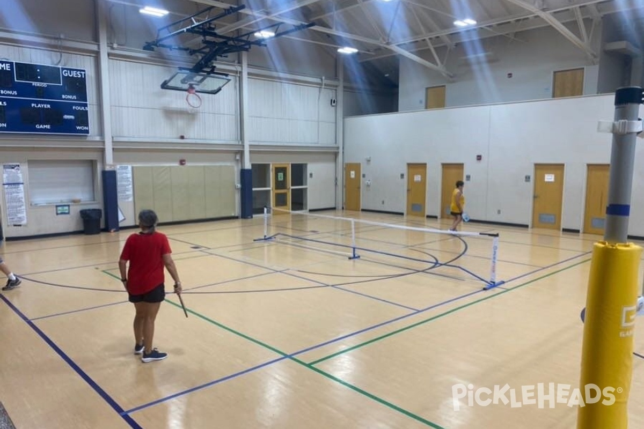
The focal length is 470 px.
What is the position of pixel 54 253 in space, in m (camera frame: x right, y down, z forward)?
(-6.58, 0.97, 11.66)

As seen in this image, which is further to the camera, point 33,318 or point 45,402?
point 33,318

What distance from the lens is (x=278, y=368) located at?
5055 mm

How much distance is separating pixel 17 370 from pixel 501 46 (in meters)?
18.7

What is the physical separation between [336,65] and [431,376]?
18.9m

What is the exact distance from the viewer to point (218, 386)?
4656 millimetres

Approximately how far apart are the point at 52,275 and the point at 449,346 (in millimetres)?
7750

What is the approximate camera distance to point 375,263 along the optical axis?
1036cm

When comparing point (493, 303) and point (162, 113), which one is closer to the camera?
point (493, 303)

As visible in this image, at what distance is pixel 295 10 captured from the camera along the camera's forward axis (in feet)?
58.7

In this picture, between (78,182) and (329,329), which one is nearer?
(329,329)

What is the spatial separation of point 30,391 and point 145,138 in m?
12.5

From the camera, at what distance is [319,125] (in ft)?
69.9

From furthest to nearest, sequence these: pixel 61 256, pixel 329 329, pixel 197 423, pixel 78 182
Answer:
pixel 78 182 > pixel 61 256 > pixel 329 329 > pixel 197 423

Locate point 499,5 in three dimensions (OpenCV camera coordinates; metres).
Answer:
(5.79, -6.81, 15.45)

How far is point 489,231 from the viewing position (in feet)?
50.6

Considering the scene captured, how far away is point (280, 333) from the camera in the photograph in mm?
6133

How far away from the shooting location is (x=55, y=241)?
13539 millimetres

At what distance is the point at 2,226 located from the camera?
13.4 meters

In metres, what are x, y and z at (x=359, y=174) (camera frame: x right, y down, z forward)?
(1.71, -1.83, 21.77)

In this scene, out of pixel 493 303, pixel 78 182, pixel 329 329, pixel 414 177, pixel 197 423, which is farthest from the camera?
pixel 414 177

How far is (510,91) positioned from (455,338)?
588 inches

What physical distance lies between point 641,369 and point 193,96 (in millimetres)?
15553
